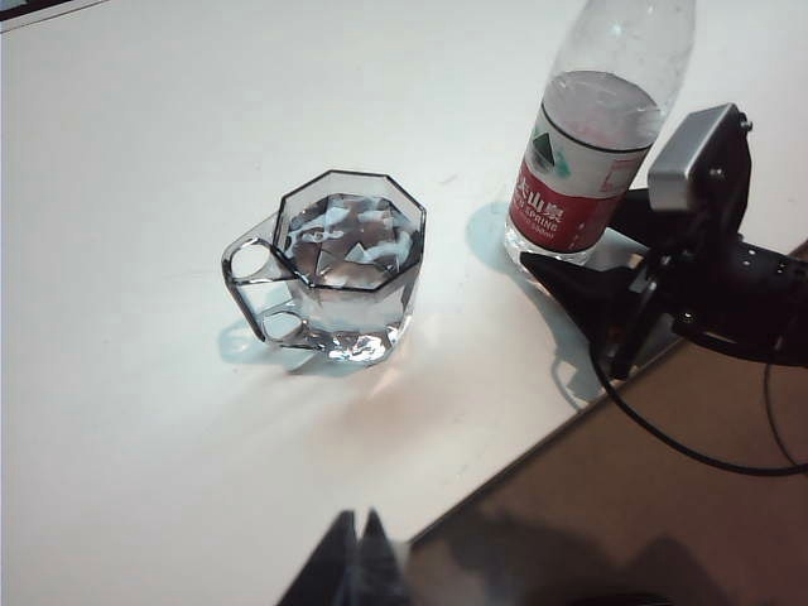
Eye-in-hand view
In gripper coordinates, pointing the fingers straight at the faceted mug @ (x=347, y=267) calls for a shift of 29 mm to the left and 52 mm down.
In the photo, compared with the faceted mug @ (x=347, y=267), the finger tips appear lower.
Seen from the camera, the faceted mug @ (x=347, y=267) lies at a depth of 308 mm.
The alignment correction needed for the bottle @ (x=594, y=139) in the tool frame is 101 mm to the right and 9 mm up.
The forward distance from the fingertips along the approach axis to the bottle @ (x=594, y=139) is 242 mm.
